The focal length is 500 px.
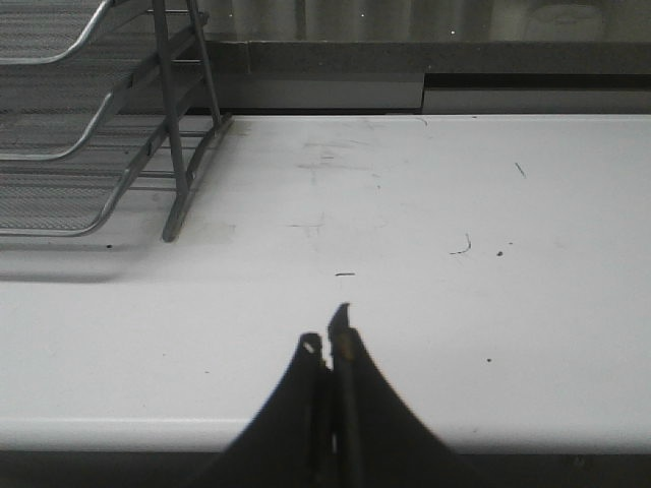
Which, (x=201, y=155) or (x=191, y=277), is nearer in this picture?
(x=191, y=277)

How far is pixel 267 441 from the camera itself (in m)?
0.07

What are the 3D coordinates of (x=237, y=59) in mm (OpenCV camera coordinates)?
(-105, -214, 624)

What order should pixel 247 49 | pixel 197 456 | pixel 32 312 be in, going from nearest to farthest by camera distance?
1. pixel 197 456
2. pixel 32 312
3. pixel 247 49

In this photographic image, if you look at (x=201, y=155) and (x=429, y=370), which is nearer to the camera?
(x=429, y=370)

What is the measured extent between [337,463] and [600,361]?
10.88 inches

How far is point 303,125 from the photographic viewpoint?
64.0cm

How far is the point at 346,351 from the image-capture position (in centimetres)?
10.1

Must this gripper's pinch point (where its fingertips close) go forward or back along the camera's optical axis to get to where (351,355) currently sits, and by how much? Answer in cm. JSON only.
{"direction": "back", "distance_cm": 1.7}

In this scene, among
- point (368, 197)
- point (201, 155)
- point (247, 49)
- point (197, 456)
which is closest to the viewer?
point (197, 456)

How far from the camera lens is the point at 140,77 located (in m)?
0.39

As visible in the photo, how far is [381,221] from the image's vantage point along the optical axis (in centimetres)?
45.5

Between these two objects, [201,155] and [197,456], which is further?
[201,155]

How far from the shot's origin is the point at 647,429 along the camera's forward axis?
0.28 meters

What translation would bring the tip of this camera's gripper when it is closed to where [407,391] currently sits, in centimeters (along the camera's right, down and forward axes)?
(4.8, 6.3, 18.2)

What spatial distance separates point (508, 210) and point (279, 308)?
0.795ft

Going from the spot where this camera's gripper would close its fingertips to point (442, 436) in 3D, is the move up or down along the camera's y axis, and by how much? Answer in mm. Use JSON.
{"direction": "down", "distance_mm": 80}

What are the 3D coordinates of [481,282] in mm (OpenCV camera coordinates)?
(121, 38, 382)

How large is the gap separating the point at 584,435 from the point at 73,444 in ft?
0.92

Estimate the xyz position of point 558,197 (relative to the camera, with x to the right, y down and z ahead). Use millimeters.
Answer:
(228, -33, 487)

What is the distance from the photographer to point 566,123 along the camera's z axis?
2.094 ft

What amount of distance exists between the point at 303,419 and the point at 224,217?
1.307ft

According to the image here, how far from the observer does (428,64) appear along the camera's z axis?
62.3 cm

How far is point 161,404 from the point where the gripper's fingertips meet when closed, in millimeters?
212

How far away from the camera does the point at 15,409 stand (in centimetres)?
28.9

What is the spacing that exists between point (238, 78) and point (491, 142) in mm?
324

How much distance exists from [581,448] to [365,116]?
0.48 metres
